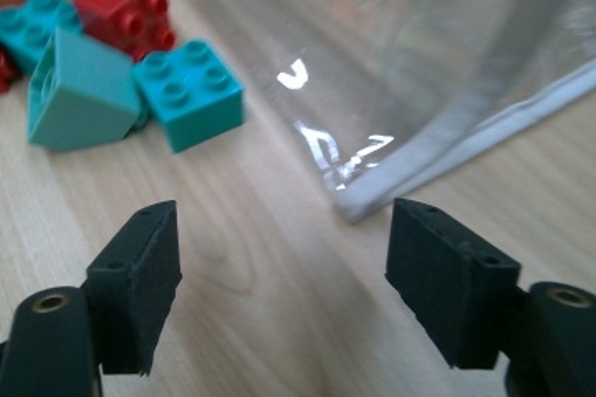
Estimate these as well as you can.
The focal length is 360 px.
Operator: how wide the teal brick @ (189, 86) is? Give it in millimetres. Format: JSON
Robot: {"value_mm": 31}
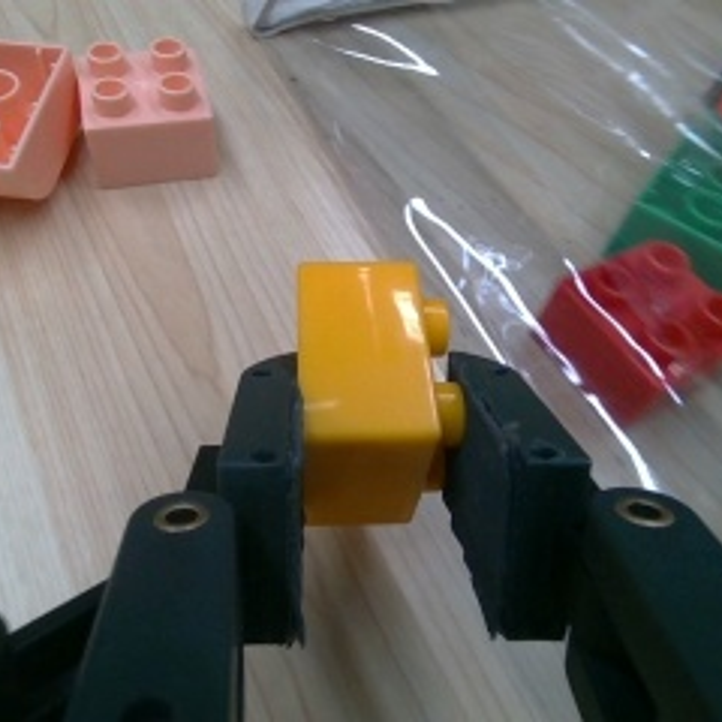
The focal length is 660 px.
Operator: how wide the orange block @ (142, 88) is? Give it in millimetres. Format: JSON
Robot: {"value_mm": 31}
